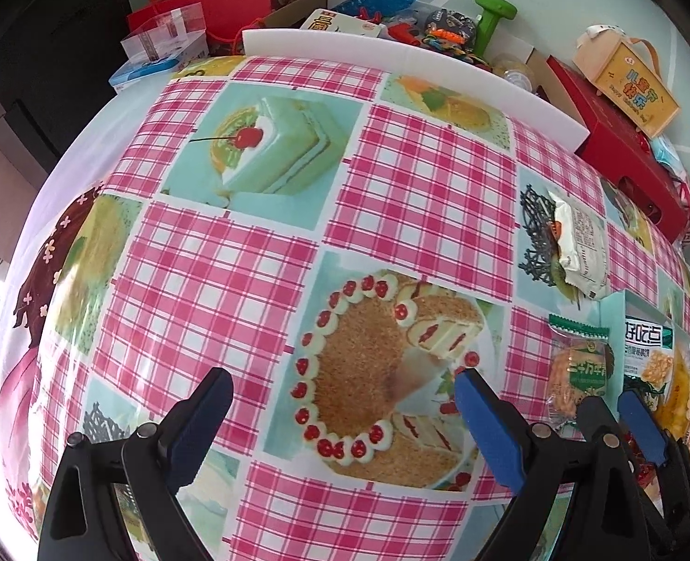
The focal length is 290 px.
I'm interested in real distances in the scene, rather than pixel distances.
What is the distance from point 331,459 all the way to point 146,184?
21.4 cm

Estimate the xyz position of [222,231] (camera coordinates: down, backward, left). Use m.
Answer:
(-0.030, -0.158, 0.073)

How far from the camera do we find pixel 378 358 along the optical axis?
0.14m

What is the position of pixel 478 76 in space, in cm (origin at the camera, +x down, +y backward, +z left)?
(-20.4, -20.7, -13.2)

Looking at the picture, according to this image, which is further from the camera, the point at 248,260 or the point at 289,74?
the point at 289,74

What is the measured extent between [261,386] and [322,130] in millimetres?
166

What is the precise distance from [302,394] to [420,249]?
4.11 inches

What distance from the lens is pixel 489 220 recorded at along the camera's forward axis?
175 millimetres

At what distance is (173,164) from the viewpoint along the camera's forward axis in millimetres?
166

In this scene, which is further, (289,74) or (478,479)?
(289,74)

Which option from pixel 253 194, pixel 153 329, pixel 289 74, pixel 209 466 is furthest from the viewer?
pixel 289 74

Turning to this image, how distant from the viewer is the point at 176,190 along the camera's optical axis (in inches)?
6.37

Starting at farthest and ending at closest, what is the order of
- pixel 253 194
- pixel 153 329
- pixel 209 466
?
1. pixel 253 194
2. pixel 153 329
3. pixel 209 466

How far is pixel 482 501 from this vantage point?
0.12 m

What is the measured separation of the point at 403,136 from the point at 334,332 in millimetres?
144

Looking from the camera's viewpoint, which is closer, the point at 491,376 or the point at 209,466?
the point at 209,466

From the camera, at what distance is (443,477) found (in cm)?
12.1

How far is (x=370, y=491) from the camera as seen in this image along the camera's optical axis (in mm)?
117

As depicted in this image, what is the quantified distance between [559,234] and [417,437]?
7.06 inches

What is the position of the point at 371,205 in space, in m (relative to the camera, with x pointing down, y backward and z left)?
(-0.046, -0.170, -0.017)

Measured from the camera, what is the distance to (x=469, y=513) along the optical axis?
0.11 m

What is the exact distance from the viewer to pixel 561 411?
0.410 ft

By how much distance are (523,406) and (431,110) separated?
0.731 feet
